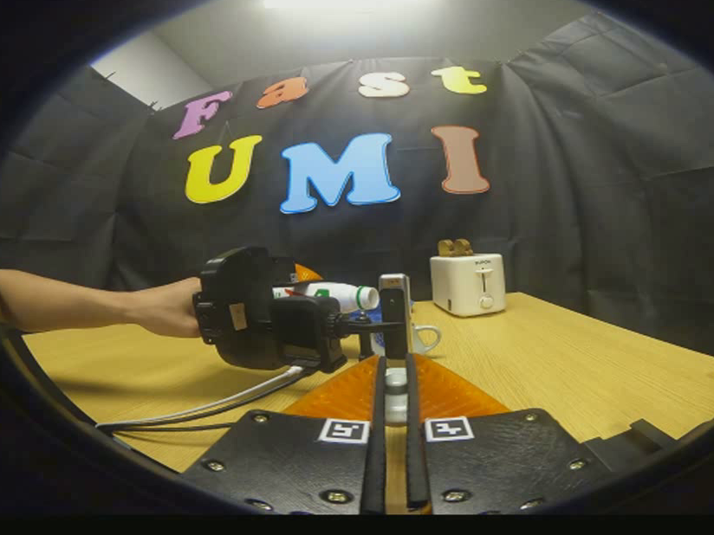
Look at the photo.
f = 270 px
What's the difference between how far the spot at pixel (447, 83) is and how far the spot at pixel (470, 327) is from the camera?
24.0 centimetres
how far apart the spot at pixel (222, 168) and the spot at pixel (447, 83)
89.3 centimetres
Range to the spot at pixel (379, 123)?
71.3 centimetres
For my depth test, please say which of the spot at pixel (372, 364) and the spot at pixel (471, 402) is the farther object.
the spot at pixel (372, 364)
Could you tell me how far apart the spot at pixel (379, 123) and the spot at pixel (471, 402) really are?
86.1 centimetres
distance camera the spot at pixel (222, 168)
76.5 centimetres
